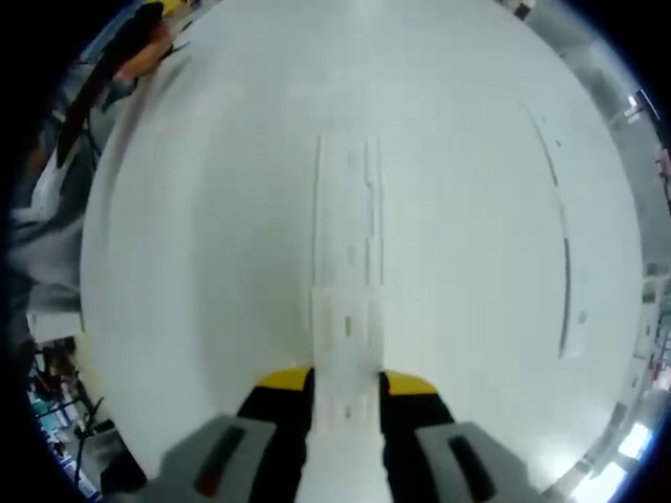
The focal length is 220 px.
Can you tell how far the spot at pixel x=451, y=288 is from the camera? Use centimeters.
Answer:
It's 12.4 cm away.
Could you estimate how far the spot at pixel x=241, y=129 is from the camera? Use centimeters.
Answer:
It's about 12.5 cm away.
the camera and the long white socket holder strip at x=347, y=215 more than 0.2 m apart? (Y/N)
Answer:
N.
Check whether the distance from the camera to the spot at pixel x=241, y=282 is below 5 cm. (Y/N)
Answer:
N.
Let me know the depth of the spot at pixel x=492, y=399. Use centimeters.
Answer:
I'd say 12.3 cm.
